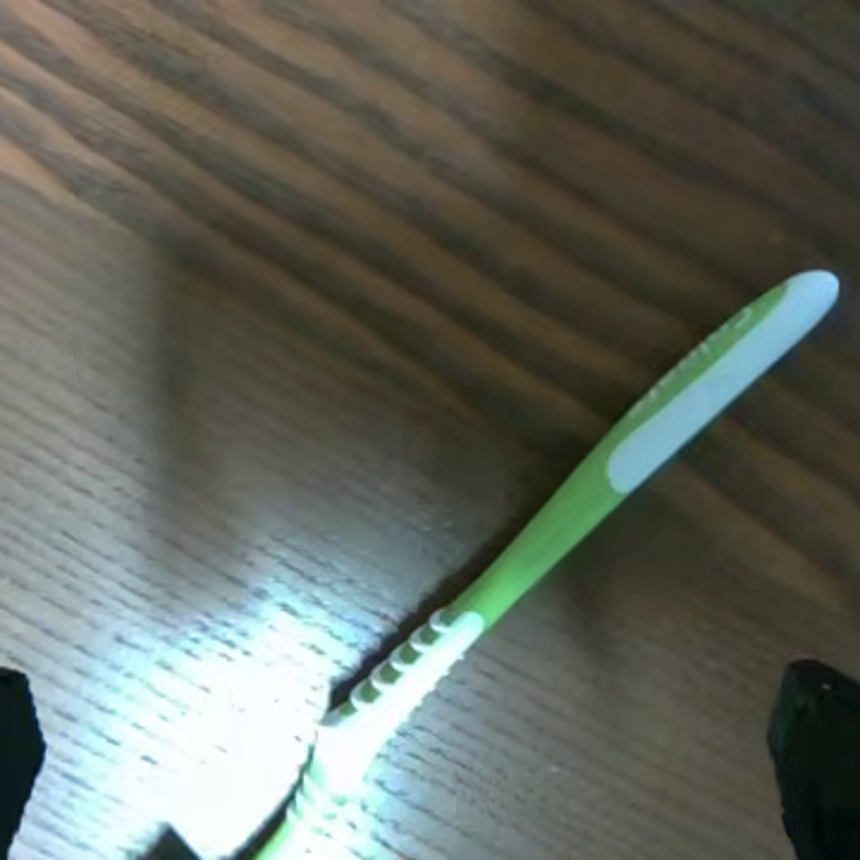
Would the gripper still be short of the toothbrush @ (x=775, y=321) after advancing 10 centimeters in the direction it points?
nope
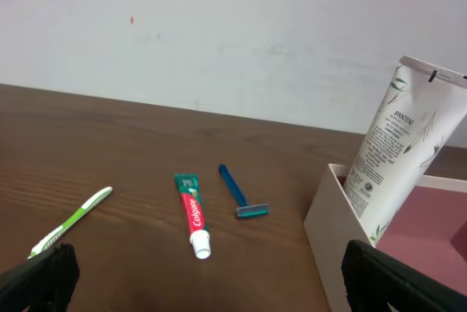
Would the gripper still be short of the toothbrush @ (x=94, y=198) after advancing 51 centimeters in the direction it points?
nope
